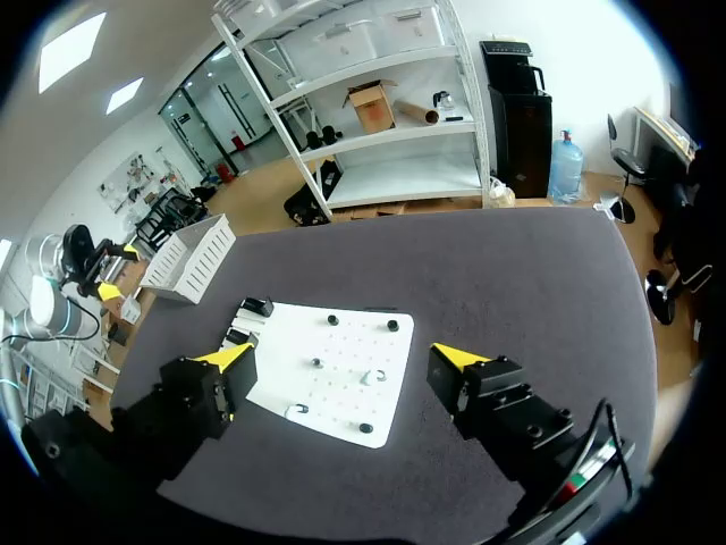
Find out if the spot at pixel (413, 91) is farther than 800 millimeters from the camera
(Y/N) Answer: Y.
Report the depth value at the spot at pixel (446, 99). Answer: 108.0 centimeters.
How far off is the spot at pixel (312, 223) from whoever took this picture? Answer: 182.1 centimeters.
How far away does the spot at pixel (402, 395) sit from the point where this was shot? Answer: 22.4 centimeters.
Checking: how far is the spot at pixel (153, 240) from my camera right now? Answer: 227.0 centimeters.
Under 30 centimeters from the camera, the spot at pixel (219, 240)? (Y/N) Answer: N.
